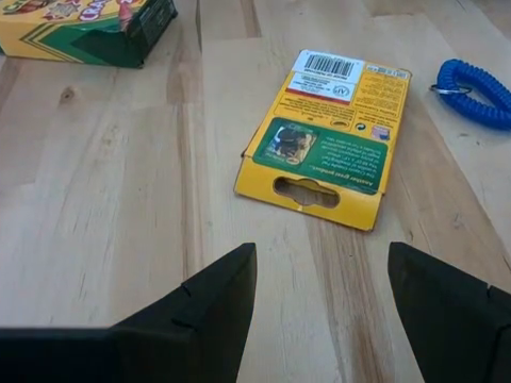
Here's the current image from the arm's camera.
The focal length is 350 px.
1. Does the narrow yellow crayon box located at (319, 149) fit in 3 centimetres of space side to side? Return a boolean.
False
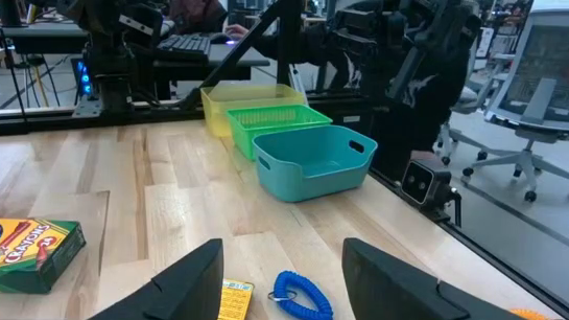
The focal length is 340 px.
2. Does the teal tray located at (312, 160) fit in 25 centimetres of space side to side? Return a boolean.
True
